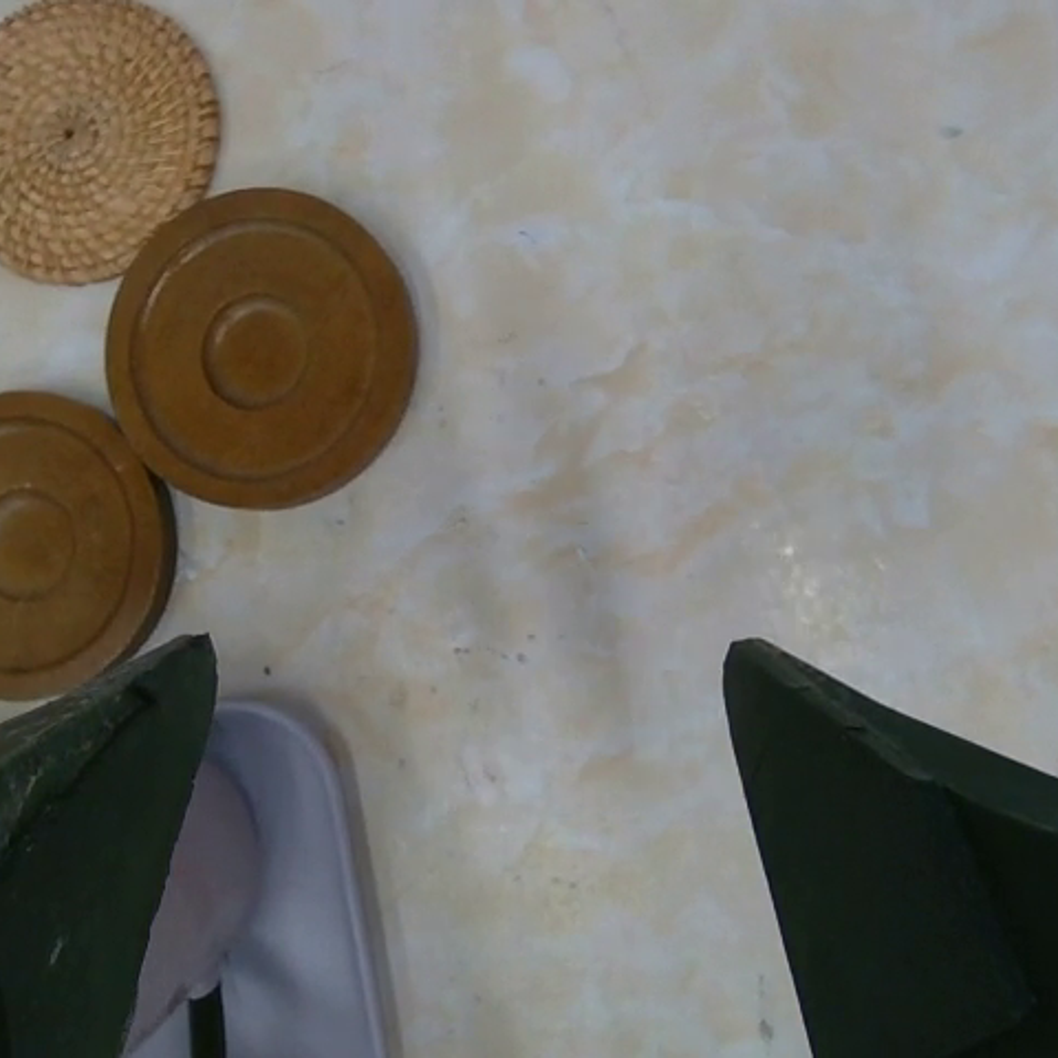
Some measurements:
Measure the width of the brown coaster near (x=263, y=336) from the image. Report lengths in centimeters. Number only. 10.9
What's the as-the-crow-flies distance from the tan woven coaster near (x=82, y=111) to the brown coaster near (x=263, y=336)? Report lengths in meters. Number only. 0.111
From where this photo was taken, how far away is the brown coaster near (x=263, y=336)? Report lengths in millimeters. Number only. 295
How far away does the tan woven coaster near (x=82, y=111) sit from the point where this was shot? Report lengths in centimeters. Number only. 30.9
